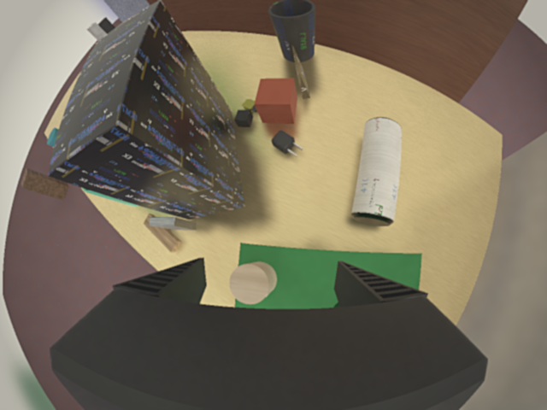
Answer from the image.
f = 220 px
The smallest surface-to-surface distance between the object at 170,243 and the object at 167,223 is 0.4 cm.
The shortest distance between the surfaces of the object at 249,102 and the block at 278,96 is 0.7 cm.
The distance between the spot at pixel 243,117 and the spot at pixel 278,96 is 6.6 cm.
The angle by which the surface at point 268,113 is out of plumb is 0°.
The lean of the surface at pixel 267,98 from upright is 90°.
